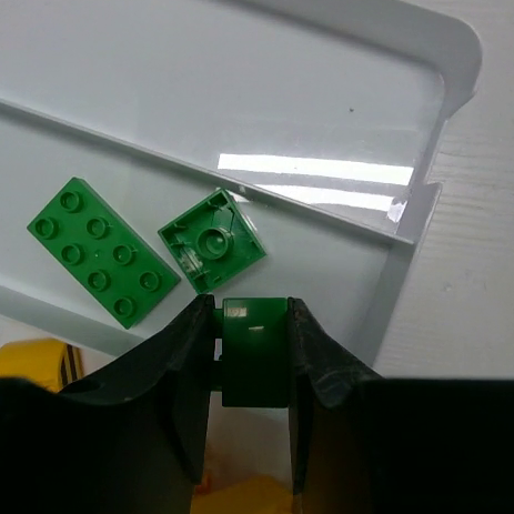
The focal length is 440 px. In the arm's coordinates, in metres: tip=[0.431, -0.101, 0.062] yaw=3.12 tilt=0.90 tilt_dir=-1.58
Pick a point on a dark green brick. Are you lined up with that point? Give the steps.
Dark green brick: pixel (253, 360)
Going straight down, the gripper lands at: (251, 307)
Offset right in the image ≈ 0.001 m
Offset up in the image ≈ -0.014 m
Image right, in the arm's axes = (cos(yaw), sin(yaw)) = (cos(3.12), sin(3.12)) = (-1.000, 0.022)
Image up, in the arm's axes = (-sin(yaw), cos(yaw)) = (-0.022, -1.000)
Move = offset right · image right + offset up · image up = 0.001 · (-1.000, 0.022) + (-0.014) · (-0.022, -1.000) = (-0.001, 0.014) m
Goal = tip + move = (0.431, -0.101) + (-0.001, 0.014) = (0.430, -0.087) m
Length of the move = √((-0.001)² + 0.014²) = 0.014 m
Lined up (within 0.02 m)? 0.014 < 0.02, so yes
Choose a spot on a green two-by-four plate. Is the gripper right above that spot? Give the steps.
Green two-by-four plate: pixel (103, 251)
Going straight down, the gripper lands at: (251, 307)
Offset right in the image ≈ -0.066 m
Offset up in the image ≈ 0.021 m
Image right, in the arm's axes = (cos(yaw), sin(yaw)) = (cos(3.12), sin(3.12)) = (-1.000, 0.022)
Image up, in the arm's axes = (-sin(yaw), cos(yaw)) = (-0.022, -1.000)
Move = offset right · image right + offset up · image up = -0.066 · (-1.000, 0.022) + 0.021 · (-0.022, -1.000) = (0.066, -0.022) m
Goal = tip + move = (0.431, -0.101) + (0.066, -0.022) = (0.497, -0.123) m
Length of the move = √(0.066² + (-0.022)²) = 0.070 m
Lined up (within 0.02 m)? 0.070 ≥ 0.02, so no
